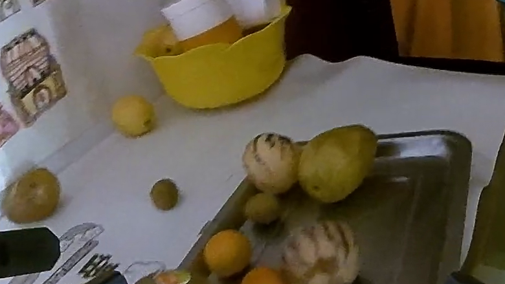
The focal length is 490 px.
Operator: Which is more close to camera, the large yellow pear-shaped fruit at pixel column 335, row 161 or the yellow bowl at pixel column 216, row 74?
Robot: large yellow pear-shaped fruit
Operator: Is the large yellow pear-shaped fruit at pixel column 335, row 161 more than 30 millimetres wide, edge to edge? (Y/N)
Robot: Y
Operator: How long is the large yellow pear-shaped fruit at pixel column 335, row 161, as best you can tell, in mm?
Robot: 73
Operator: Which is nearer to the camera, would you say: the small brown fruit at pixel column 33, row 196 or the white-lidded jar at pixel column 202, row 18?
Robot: small brown fruit
